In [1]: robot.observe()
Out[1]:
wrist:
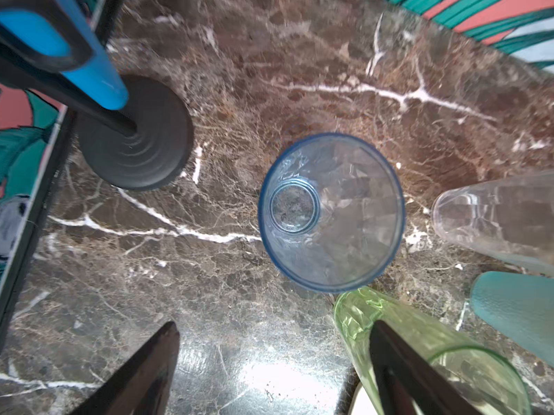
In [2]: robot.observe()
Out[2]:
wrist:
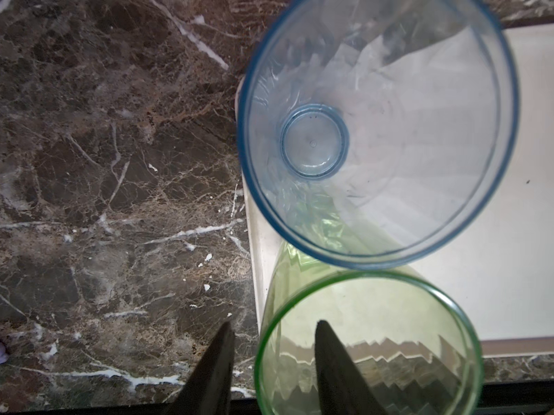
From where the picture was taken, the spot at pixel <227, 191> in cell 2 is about 218 mm away.
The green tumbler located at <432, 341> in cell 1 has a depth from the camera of 145 mm.
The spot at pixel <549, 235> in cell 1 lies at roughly 162 mm from the camera.
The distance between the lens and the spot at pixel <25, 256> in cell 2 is 236 mm.
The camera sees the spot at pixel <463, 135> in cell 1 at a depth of 285 mm.
